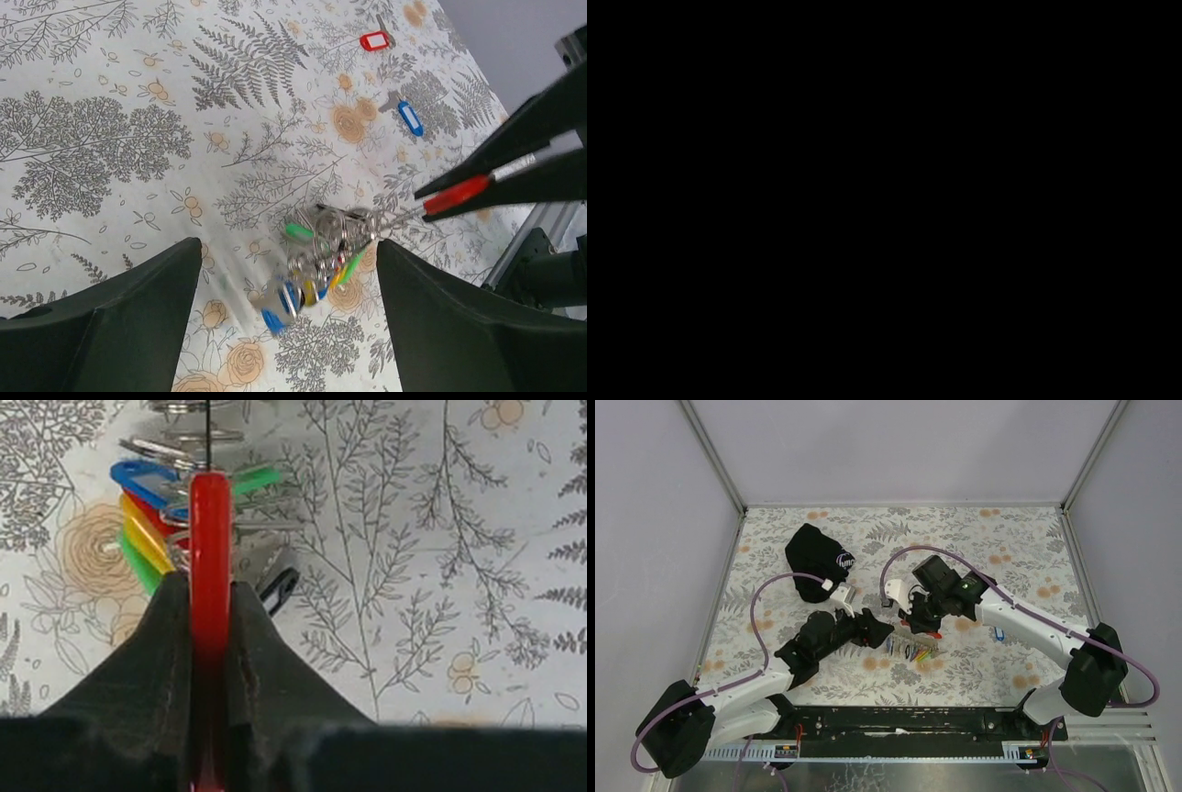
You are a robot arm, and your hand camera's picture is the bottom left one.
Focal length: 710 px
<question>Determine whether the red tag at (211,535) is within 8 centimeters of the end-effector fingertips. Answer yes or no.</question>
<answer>Yes.</answer>
